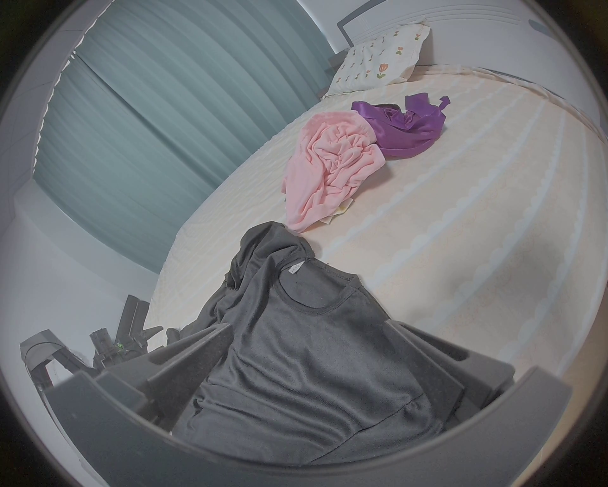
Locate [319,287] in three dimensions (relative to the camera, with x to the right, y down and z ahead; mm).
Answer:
(22, 58, 216)

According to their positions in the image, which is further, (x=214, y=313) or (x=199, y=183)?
(x=199, y=183)

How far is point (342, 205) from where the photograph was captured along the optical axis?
0.267 meters

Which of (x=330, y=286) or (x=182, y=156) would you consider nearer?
(x=330, y=286)

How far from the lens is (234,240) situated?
1.484 ft

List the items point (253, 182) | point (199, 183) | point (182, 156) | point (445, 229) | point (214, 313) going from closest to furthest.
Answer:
point (445, 229)
point (214, 313)
point (253, 182)
point (182, 156)
point (199, 183)

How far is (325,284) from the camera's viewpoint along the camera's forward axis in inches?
8.46

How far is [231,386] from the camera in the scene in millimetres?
195

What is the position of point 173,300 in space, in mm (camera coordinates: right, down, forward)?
(-520, 224, 532)

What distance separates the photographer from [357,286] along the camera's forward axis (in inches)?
7.38

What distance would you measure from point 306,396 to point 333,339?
7.6cm

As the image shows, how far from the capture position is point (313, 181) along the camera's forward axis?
10.30 inches

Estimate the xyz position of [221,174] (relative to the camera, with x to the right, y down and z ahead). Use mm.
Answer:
(-776, -662, 1377)

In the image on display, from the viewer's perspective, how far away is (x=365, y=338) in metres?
0.152

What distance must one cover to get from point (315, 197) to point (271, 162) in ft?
1.708

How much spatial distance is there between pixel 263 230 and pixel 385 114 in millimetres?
364

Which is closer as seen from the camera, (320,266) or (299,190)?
(320,266)

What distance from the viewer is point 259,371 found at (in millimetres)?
191

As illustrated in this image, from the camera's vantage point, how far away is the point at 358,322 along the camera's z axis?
16.5 cm

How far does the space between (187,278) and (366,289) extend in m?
0.631

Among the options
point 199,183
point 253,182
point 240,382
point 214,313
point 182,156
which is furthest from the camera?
point 199,183

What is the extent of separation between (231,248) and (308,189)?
0.291 metres

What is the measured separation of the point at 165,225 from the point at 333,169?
2073 mm
